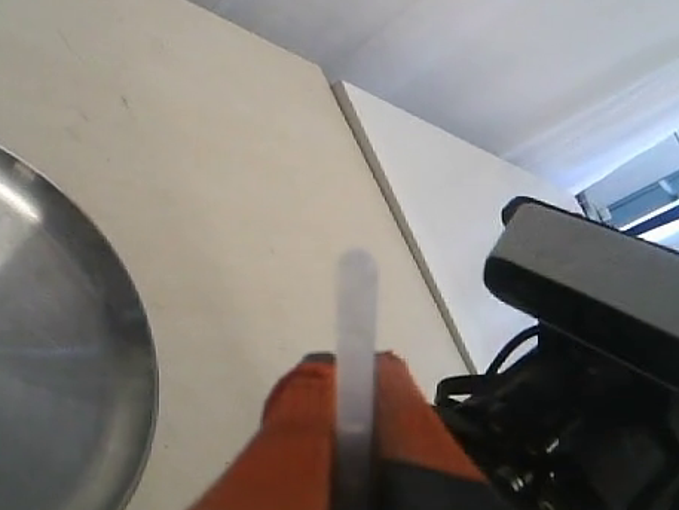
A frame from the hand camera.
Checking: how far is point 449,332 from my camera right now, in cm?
93.6
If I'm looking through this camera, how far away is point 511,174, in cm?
175.1
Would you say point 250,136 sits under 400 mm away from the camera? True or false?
False
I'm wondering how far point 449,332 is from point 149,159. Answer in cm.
48.2
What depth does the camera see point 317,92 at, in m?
1.004
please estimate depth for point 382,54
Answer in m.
1.217
